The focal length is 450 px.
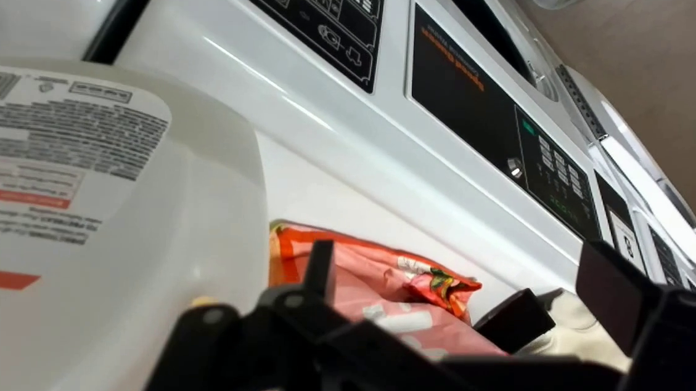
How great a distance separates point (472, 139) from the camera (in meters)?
0.395

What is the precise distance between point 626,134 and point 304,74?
0.987 m

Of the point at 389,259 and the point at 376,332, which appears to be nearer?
the point at 376,332

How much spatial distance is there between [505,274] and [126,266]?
1.034 ft

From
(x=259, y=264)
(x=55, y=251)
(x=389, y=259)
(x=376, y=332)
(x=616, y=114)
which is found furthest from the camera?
(x=616, y=114)

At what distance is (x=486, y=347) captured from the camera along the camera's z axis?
0.367 m

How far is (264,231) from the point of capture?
9.38 inches

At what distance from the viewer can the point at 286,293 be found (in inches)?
4.59

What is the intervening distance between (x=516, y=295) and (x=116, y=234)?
1.145 feet

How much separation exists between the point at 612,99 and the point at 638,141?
2.376 ft

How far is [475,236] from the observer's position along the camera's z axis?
0.358m

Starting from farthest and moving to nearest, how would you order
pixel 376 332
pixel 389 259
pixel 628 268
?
pixel 389 259 → pixel 628 268 → pixel 376 332

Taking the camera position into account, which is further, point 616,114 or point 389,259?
point 616,114

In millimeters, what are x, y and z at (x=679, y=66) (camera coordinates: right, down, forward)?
(1162, -452, 1541)

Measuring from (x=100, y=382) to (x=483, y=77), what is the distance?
435mm

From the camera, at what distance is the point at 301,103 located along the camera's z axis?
270 millimetres

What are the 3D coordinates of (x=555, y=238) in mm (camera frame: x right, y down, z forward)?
(201, 42, 429)

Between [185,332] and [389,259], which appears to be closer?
[185,332]

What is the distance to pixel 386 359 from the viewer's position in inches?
3.38

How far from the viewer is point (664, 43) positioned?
1488 millimetres

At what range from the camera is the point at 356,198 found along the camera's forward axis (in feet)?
1.074

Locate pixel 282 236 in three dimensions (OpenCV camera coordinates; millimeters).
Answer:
(-49, 31, 343)
